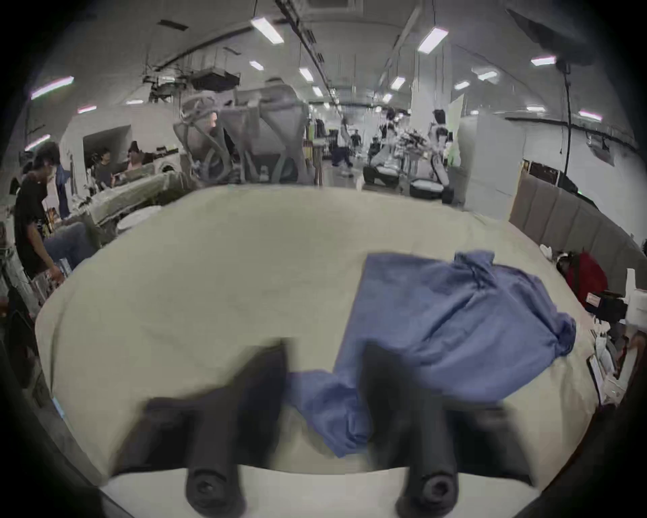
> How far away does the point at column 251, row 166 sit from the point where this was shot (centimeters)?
Its depth is about 102.3 cm.
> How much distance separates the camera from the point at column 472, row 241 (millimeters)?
About 526 mm.
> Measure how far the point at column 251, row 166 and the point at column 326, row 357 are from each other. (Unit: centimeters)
That's roughly 115.1 cm.
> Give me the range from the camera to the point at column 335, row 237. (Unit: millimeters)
Roughly 474 mm.
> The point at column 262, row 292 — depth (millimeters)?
Its depth is about 300 mm.
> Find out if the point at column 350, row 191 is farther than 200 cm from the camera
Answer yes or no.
no
